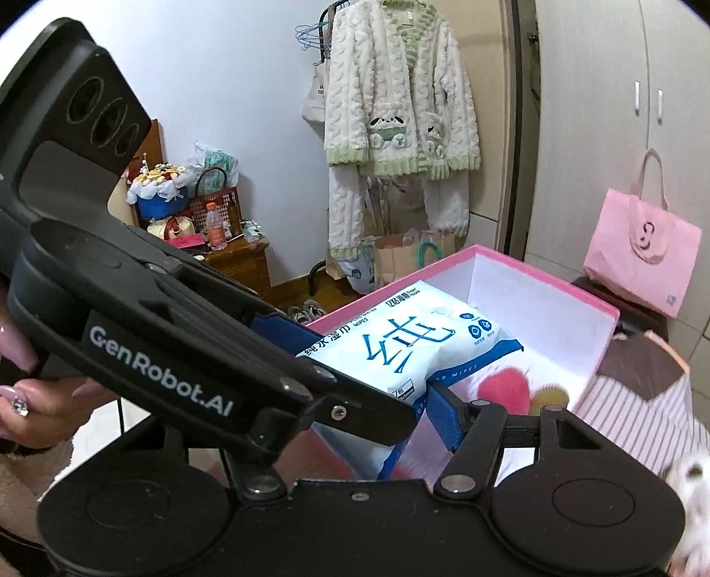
closer to camera (the point at column 242, row 271 vs the point at column 308, row 166) - The point at column 242, row 271
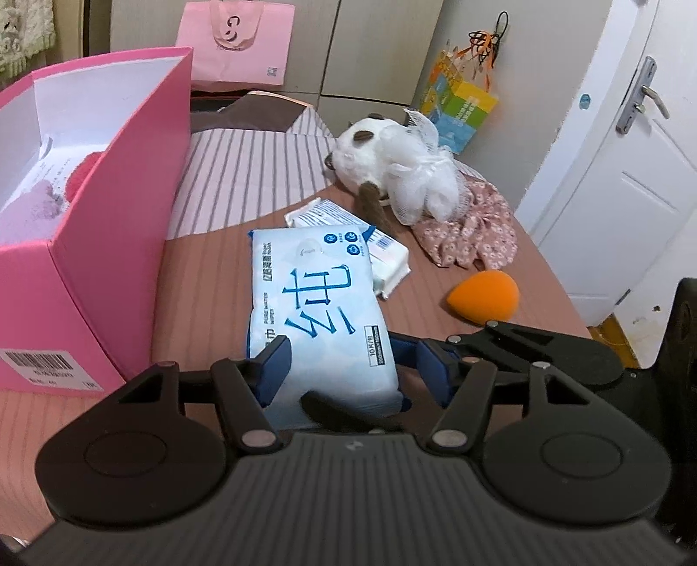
closer to camera (the point at column 172, row 62 vs the point at column 442, row 124) - The point at column 172, row 62
